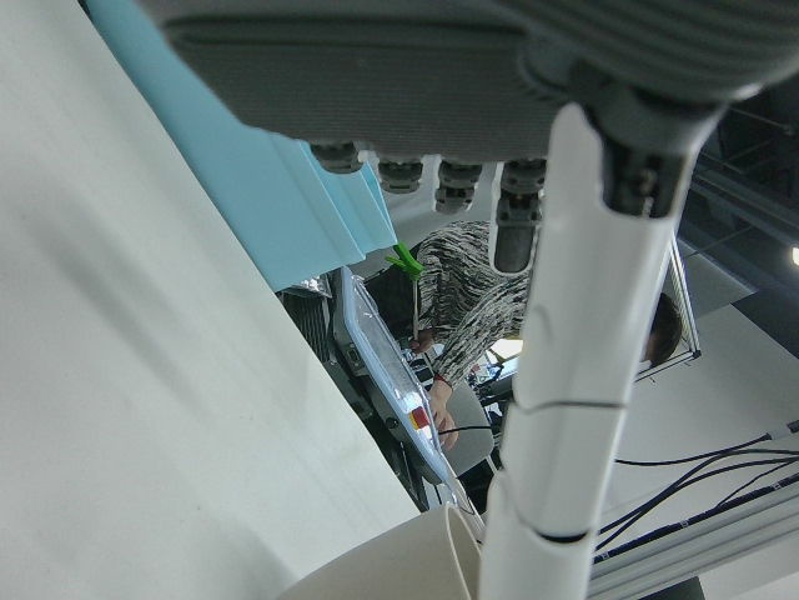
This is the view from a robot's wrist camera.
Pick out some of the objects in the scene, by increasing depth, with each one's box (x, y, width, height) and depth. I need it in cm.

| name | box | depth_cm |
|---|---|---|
| white cup | [280, 505, 199, 95] | 23.9 |
| light blue box | [87, 0, 309, 290] | 49.1 |

